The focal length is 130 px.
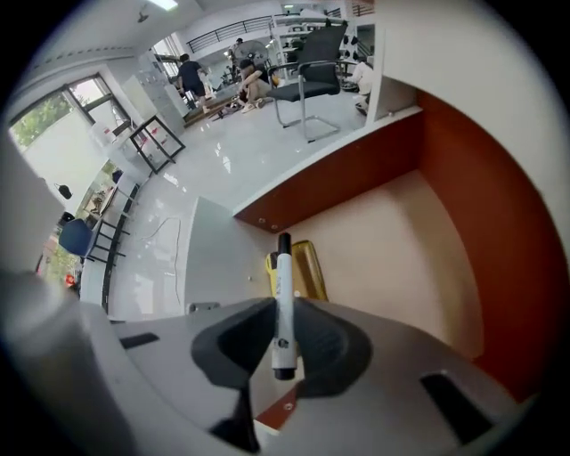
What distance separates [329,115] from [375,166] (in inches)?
73.16

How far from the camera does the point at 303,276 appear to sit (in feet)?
0.63

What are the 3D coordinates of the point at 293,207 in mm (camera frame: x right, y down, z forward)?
(10, -36, 200)

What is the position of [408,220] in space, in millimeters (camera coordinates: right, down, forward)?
(158, -14, 141)

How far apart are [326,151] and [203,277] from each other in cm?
18.7

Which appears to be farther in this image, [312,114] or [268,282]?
[312,114]

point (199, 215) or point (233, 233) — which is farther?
point (233, 233)

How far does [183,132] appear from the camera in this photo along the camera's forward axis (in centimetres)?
238.3

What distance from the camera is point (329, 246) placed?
0.20 metres

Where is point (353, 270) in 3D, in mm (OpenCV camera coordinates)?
(89, 53, 167)

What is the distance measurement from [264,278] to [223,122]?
9.307 feet

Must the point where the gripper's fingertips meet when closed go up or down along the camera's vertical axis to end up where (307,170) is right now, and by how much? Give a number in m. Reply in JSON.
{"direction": "up", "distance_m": 0.121}

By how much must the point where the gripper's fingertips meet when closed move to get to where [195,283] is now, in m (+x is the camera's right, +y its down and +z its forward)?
(-0.086, 0.001, 0.011)

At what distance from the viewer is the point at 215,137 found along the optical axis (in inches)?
63.70

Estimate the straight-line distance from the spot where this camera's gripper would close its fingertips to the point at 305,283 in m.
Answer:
0.09

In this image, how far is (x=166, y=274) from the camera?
0.77 meters

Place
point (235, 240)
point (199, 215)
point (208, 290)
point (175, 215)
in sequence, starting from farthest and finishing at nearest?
point (175, 215)
point (235, 240)
point (199, 215)
point (208, 290)

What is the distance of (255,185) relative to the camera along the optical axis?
3.187 ft

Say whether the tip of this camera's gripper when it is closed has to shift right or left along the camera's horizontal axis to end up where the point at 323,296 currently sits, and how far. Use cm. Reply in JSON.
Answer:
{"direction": "right", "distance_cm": 5.8}

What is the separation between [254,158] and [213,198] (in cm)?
51.1

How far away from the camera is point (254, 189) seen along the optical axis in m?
0.96

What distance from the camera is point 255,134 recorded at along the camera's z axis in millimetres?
1366

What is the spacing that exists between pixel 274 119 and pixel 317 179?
1.95 m

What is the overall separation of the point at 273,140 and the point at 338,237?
1.42 meters

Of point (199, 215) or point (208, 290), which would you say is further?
point (199, 215)

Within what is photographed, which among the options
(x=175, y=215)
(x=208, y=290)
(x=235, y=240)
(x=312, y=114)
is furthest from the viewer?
(x=312, y=114)

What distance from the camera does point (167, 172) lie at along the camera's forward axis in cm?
149.3
